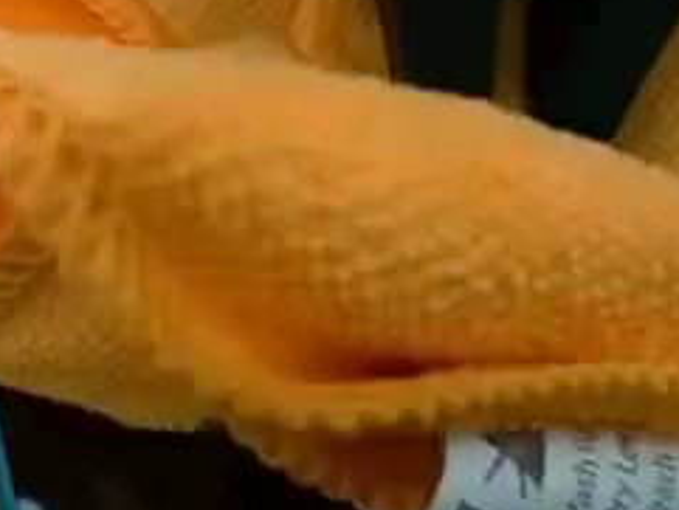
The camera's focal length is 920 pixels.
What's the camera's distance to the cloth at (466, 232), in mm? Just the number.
63
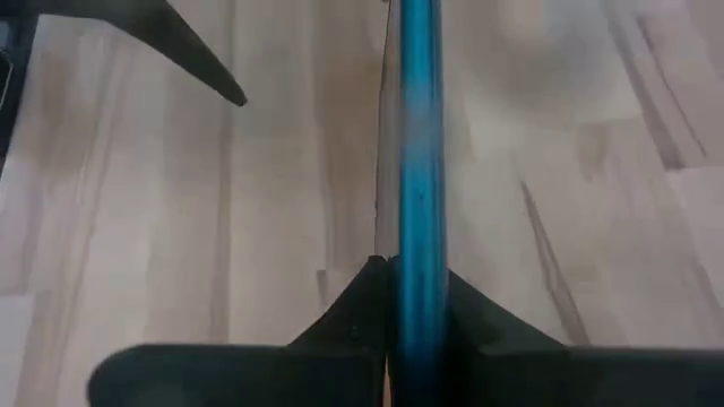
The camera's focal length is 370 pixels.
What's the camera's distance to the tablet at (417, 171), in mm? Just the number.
62
